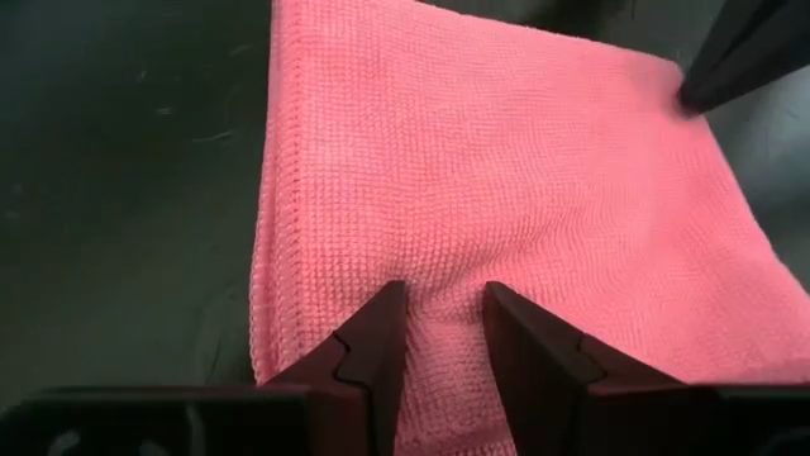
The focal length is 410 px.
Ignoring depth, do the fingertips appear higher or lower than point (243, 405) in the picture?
Higher
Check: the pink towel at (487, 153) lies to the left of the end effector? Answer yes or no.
No
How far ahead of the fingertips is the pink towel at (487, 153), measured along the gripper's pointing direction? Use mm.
38
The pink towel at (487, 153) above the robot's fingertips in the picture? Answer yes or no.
Yes
